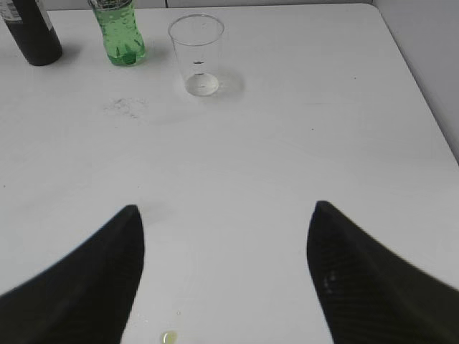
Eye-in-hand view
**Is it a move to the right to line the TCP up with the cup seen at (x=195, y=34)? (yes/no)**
no

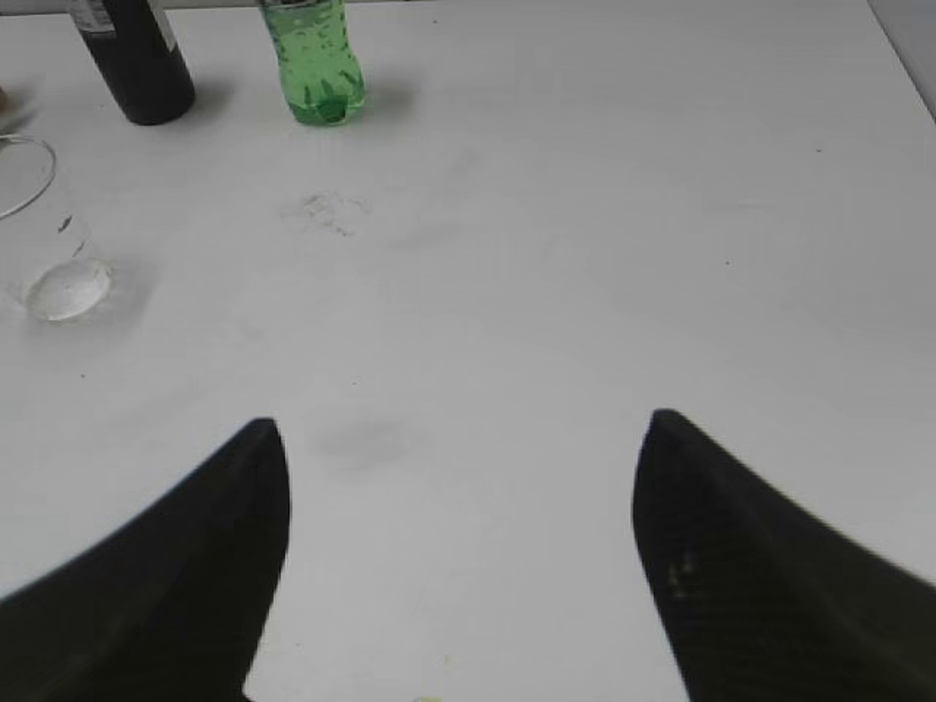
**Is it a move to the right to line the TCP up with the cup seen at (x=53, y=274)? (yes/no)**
no

